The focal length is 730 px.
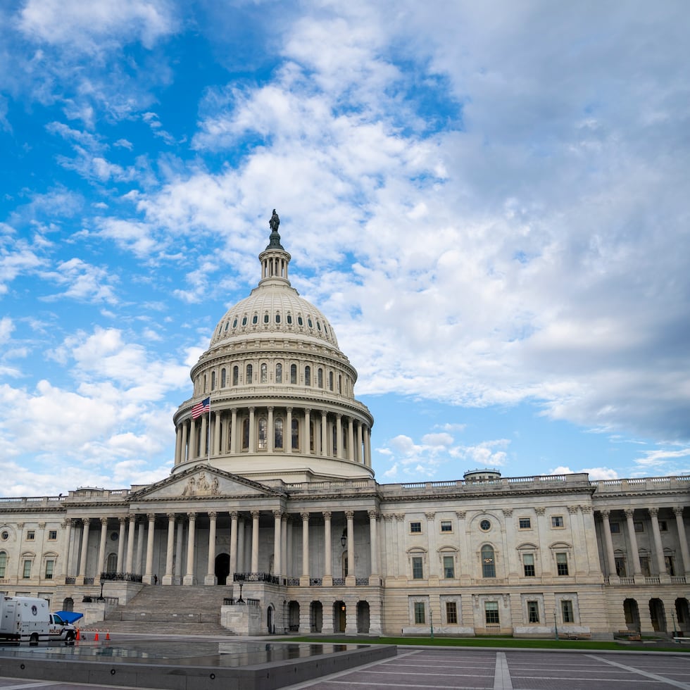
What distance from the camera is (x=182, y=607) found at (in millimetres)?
66875

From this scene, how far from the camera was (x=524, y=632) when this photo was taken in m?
68.9

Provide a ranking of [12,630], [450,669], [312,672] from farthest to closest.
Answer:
[12,630]
[450,669]
[312,672]

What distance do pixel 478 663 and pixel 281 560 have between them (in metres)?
42.8

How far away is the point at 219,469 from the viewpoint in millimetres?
79000

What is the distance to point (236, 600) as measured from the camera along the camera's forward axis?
2613 inches

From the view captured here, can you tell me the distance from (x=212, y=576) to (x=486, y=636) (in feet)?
90.2

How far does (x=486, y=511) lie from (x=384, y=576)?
12.4 metres

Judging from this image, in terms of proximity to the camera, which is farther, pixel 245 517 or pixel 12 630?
pixel 245 517

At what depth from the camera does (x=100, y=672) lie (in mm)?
23531

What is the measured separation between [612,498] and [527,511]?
399 inches

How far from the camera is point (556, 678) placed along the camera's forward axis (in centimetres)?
2750

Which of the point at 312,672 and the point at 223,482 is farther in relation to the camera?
the point at 223,482

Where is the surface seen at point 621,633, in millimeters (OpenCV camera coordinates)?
(26438, 27583, 70062)

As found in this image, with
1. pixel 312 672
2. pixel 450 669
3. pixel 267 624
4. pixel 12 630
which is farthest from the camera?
pixel 267 624

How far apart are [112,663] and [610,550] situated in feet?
209

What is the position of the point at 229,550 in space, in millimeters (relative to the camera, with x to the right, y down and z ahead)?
(-12487, 22262, 79438)

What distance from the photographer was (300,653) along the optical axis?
30.1 m

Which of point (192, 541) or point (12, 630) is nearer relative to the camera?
point (12, 630)

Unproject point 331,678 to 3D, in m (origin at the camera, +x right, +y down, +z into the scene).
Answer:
(-0.48, 12.18, 26.77)

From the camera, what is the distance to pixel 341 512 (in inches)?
3017

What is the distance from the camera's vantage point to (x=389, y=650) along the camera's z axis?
39.2 metres

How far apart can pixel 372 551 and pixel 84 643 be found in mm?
36895
